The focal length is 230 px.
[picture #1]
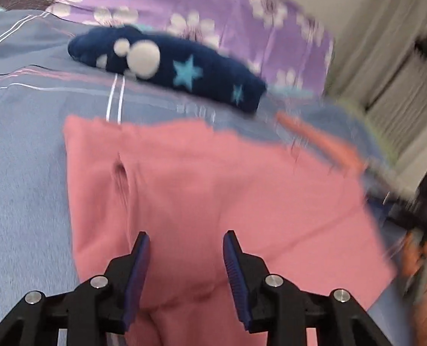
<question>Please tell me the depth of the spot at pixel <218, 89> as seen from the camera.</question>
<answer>376 mm</answer>
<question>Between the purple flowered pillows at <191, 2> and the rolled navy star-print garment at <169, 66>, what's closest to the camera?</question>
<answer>the rolled navy star-print garment</answer>
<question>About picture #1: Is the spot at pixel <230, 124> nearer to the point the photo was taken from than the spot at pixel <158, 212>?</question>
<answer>no</answer>
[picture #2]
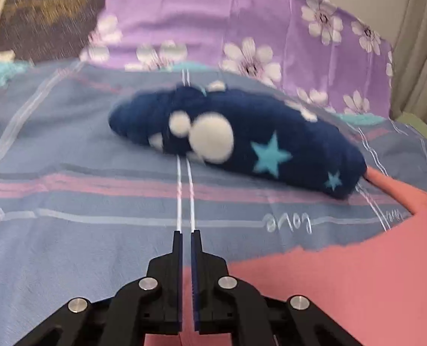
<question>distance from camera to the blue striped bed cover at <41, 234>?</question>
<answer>167 mm</answer>
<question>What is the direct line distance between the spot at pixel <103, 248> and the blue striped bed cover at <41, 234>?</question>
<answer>66 mm</answer>
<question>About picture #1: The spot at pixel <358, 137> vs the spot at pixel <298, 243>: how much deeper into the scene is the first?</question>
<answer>631 mm</answer>
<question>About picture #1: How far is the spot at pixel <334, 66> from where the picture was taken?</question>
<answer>1458 mm</answer>
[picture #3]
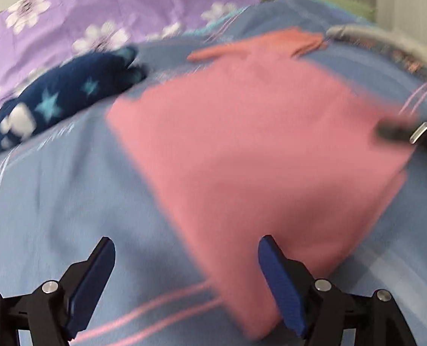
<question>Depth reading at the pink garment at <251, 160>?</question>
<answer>166 mm</answer>
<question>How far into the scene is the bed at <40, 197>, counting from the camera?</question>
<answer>189 mm</answer>
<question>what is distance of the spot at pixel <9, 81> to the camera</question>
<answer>628 mm</answer>
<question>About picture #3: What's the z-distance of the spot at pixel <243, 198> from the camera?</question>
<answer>143 mm</answer>
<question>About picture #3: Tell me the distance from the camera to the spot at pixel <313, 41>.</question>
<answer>386 mm</answer>
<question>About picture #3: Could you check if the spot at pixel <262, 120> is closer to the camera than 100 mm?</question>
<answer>no</answer>
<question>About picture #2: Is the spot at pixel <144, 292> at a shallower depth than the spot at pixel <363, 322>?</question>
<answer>yes</answer>
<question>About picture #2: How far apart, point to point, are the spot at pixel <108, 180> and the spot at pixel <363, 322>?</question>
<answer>316 mm</answer>
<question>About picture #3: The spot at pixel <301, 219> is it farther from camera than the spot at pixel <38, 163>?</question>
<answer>no</answer>
